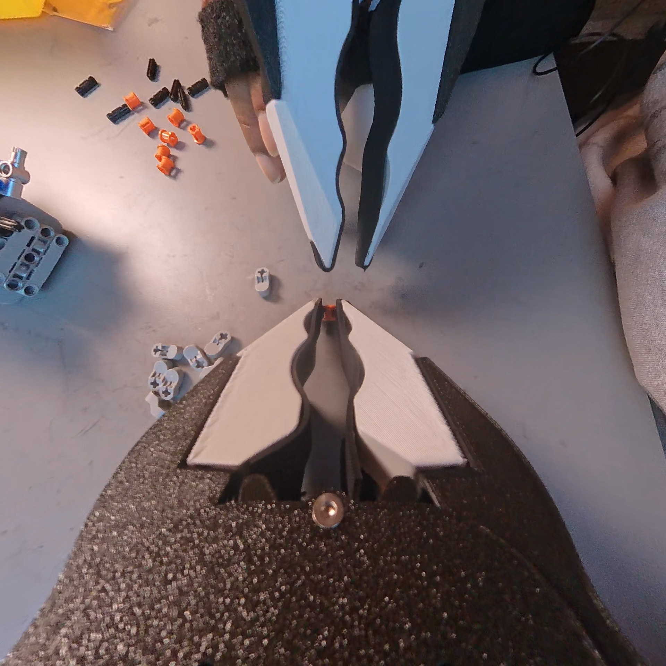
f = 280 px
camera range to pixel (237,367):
9.2 centimeters.
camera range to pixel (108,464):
14.1 centimeters.
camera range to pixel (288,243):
16.6 centimeters.
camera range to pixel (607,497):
12.9 centimeters.
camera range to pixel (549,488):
13.1 centimeters.
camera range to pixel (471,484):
6.0 centimeters.
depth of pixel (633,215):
13.9 centimeters.
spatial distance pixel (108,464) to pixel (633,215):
29.1 centimeters.
